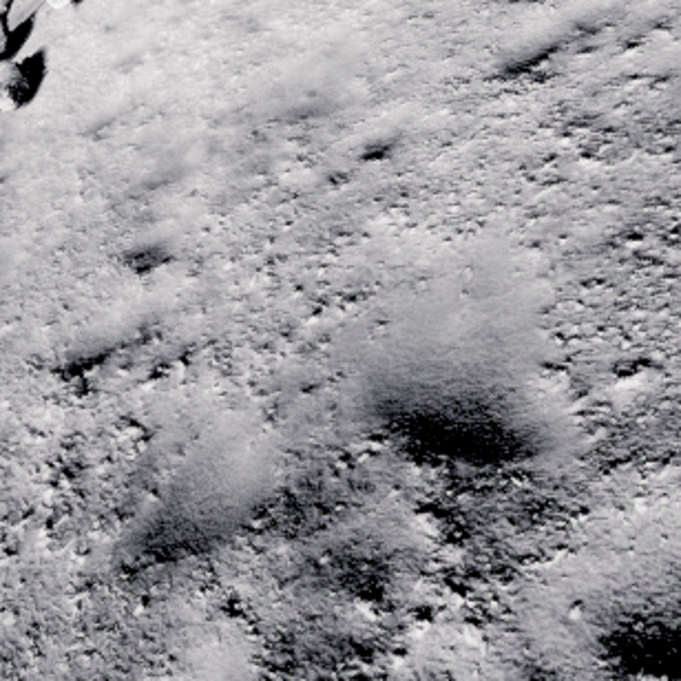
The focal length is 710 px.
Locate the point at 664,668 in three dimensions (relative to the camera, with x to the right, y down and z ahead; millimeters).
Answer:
(1080, 1071, 2370)

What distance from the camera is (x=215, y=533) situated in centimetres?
419

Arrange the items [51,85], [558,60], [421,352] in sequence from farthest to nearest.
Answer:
[51,85] → [558,60] → [421,352]

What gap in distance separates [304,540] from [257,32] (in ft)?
20.7

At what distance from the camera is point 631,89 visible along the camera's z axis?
13.9ft

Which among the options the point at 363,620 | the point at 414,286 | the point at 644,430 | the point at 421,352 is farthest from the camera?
the point at 414,286

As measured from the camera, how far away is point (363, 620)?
3.29 metres

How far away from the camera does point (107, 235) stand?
7.26 m

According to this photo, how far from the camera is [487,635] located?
287 centimetres

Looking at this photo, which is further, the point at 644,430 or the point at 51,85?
the point at 51,85

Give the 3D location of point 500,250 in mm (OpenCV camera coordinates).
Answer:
(970, -546, 4142)

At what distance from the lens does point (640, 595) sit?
2542mm

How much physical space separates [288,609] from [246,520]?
0.65 metres

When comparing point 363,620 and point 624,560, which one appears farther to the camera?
point 363,620

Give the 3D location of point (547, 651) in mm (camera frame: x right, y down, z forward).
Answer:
(768, 1103, 2673)

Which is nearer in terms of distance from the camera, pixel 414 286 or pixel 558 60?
pixel 414 286

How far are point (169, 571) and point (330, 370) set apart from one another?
1317 mm

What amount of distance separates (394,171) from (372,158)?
356 millimetres

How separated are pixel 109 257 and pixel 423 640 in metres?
5.00

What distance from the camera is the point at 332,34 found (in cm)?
731

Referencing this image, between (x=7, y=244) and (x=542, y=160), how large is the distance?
615 cm

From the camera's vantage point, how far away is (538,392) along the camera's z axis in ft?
11.0

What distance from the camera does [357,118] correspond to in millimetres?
6057
